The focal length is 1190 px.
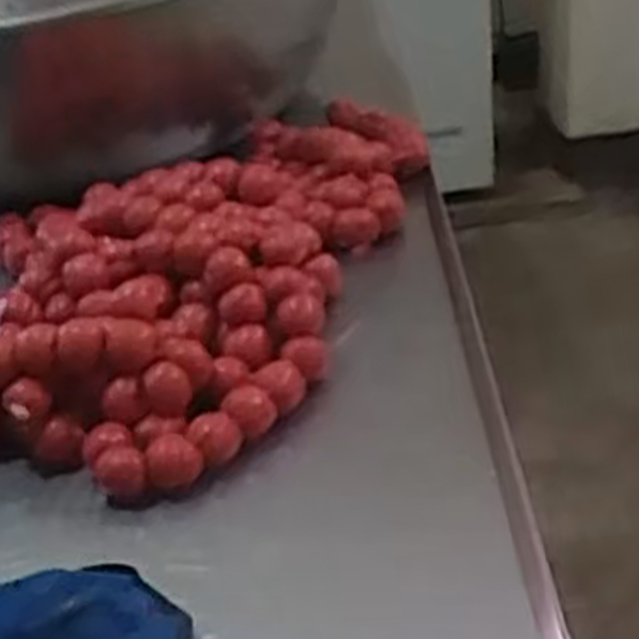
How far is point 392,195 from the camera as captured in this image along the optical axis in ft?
3.662

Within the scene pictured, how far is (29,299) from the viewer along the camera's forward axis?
2.955 feet

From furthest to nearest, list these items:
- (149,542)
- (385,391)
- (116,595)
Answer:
(385,391) > (149,542) > (116,595)

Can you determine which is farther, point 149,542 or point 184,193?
point 184,193

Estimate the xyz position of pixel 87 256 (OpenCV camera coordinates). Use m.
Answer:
(-0.182, -0.050, 0.925)

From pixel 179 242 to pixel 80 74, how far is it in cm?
27.2

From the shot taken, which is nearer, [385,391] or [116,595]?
[116,595]

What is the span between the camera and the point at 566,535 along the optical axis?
1950mm

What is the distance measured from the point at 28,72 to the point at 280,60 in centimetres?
39.0

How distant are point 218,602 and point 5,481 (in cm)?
20.5

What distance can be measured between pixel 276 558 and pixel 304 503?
57 millimetres

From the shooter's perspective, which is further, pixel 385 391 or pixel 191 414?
pixel 385 391

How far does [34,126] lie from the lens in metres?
1.149

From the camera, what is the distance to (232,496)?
2.595ft

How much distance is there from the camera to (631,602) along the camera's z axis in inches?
69.32

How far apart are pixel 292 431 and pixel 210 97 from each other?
21.36 inches

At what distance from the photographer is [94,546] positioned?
2.510 ft

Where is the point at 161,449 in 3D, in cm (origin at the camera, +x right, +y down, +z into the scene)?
(-10.6, 8.7, 78.7)

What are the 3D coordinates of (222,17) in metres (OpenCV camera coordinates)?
(-0.095, -0.288, 1.163)

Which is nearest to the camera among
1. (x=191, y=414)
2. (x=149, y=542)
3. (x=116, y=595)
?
(x=116, y=595)

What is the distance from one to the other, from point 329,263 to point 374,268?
0.187 ft

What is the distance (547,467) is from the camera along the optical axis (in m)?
2.095

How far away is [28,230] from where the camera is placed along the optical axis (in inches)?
43.15
